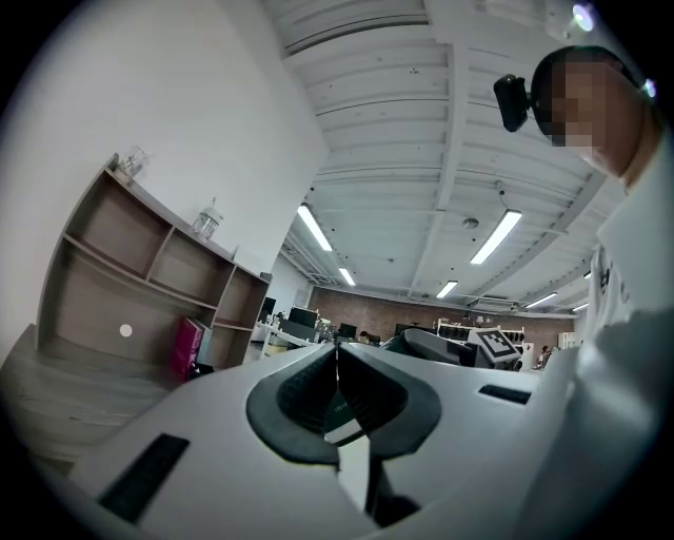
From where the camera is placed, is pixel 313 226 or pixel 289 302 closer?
pixel 313 226

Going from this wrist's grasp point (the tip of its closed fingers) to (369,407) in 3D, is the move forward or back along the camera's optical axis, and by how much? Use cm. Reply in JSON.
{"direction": "back", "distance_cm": 3.8}

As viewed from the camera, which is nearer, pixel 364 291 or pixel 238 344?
pixel 238 344

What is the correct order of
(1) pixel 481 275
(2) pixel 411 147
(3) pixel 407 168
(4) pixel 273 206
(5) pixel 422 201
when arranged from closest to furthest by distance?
(4) pixel 273 206, (2) pixel 411 147, (3) pixel 407 168, (5) pixel 422 201, (1) pixel 481 275

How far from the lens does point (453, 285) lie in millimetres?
2973

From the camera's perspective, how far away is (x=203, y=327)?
1.605ft

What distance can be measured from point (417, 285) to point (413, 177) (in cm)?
349.2

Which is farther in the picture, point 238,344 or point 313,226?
point 313,226

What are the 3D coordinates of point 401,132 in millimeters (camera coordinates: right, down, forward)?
(632, -1289, 1168)

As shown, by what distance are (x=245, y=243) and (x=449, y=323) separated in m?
5.50

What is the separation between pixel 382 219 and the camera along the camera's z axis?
7.864ft

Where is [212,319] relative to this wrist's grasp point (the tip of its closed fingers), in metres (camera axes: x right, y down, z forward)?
(-0.517, 0.158, 0.436)

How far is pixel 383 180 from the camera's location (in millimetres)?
1762

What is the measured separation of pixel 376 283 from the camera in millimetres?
4945

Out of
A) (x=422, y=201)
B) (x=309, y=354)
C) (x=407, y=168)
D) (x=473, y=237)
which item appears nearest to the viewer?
(x=309, y=354)

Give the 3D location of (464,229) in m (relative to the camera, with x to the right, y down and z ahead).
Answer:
(1.983, -0.592, 1.995)

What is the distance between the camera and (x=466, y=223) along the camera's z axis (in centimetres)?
148.8

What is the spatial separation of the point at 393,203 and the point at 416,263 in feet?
6.03

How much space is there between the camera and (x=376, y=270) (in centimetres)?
420.5

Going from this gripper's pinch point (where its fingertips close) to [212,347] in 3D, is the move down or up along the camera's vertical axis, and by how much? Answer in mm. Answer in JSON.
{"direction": "down", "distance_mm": 350}

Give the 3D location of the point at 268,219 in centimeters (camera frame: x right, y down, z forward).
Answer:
(-41.9, -30.2, 92.9)

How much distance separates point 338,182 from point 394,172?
0.73m

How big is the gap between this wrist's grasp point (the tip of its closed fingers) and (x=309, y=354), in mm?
31

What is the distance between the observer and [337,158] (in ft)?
5.34

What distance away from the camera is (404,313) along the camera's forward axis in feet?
15.48

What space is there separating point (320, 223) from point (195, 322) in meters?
2.61

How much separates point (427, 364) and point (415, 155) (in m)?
1.93
